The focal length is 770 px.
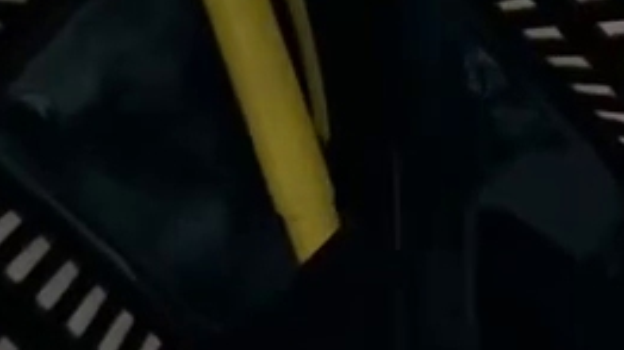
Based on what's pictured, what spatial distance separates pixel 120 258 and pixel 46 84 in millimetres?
40

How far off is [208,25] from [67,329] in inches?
2.62

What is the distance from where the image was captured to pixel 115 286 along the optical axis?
168 mm

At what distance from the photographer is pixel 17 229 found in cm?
15.9

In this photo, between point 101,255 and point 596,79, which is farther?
point 101,255

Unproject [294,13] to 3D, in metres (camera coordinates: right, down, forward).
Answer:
(-0.003, -0.031, 0.144)

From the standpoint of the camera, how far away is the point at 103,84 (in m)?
0.151

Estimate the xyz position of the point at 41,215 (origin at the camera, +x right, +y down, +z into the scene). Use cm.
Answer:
(-5.5, 0.8, 16.2)

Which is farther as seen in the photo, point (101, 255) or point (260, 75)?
point (101, 255)

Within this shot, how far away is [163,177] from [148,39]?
28mm

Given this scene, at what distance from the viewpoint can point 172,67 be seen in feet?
0.492

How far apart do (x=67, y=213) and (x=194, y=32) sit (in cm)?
4.7

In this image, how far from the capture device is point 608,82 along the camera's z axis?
13.0cm

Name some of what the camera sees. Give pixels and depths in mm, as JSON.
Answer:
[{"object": "smooth yellow pen", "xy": [258, 58], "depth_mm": 142}]

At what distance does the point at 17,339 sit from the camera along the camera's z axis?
0.492 ft

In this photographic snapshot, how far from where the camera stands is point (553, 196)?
161 mm

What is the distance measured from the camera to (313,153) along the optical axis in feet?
0.493

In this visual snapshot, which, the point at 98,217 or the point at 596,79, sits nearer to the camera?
the point at 596,79
